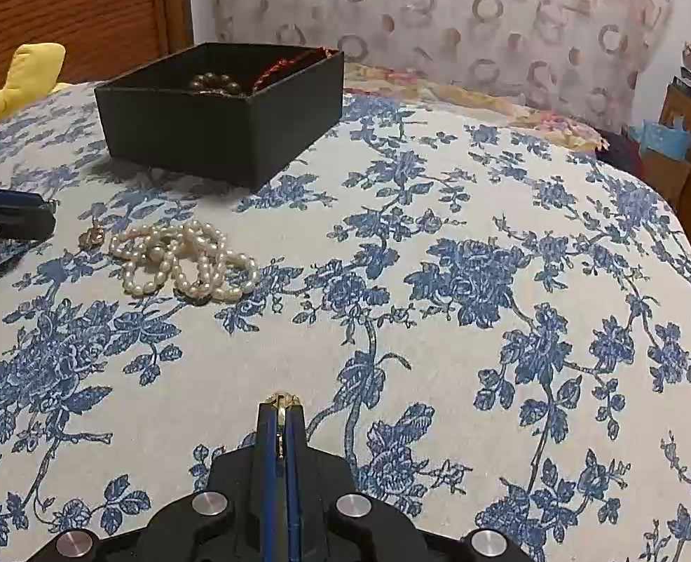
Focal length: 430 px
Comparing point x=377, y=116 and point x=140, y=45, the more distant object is point x=140, y=45.
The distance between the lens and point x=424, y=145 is 30.0 centimetres.
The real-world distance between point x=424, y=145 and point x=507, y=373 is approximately 19.3 centimetres.
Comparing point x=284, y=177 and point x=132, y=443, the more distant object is point x=284, y=177.
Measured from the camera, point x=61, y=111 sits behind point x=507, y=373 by 20.3 centimetres.
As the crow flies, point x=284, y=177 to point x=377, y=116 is 12.5 centimetres.
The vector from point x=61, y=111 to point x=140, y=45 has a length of 99.7 centimetres.
